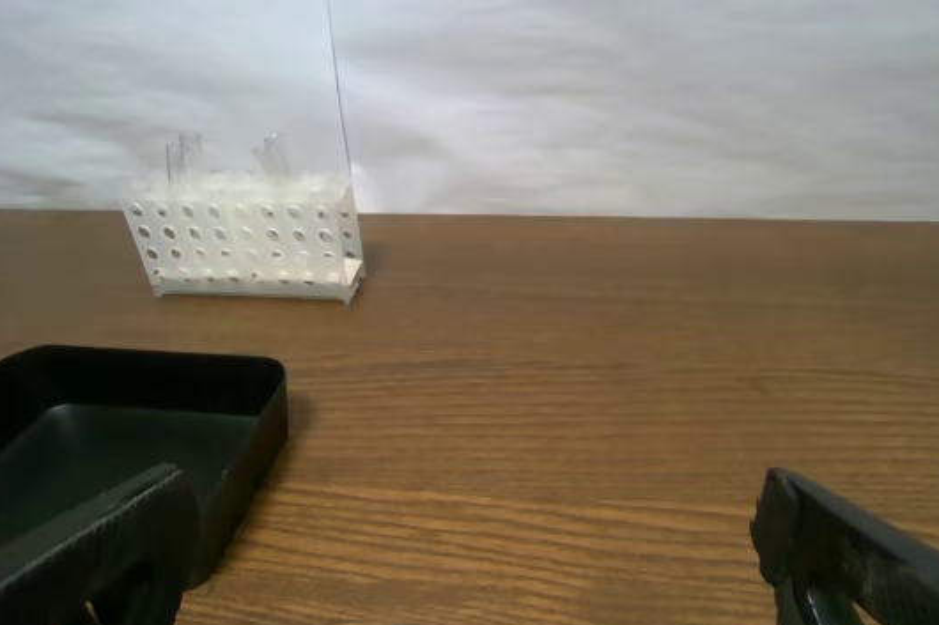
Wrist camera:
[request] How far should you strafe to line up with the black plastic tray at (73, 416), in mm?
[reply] I'd say 260mm left.
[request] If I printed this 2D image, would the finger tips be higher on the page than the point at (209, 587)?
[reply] Yes.
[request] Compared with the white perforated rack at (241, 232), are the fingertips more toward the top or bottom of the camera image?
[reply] The fingertips are nearer the bottom of the camera image than the white perforated rack at (241, 232).
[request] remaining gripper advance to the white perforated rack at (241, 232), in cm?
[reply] Looks like 36.7cm.
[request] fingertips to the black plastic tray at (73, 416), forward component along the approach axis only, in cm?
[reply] 21.8cm or so.
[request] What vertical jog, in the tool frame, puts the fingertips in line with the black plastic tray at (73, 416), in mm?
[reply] The gripper should go 153mm down.
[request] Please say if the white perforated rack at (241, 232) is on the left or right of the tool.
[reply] That's left.
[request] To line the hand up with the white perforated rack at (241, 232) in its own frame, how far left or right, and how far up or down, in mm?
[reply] Shift 194mm left and 82mm down.
